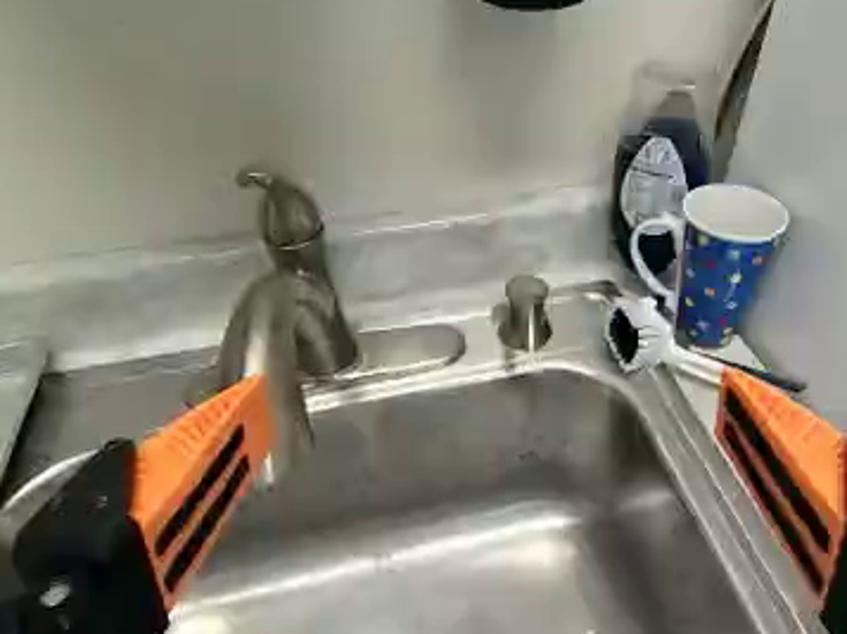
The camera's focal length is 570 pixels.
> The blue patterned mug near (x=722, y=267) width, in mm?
135 millimetres
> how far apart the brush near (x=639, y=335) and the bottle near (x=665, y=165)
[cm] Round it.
16 centimetres
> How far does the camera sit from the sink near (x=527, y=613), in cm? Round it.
56 centimetres
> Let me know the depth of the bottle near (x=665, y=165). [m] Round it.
0.52 metres
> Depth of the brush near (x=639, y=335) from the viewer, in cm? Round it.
51 centimetres
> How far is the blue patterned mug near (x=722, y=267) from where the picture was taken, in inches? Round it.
19 inches
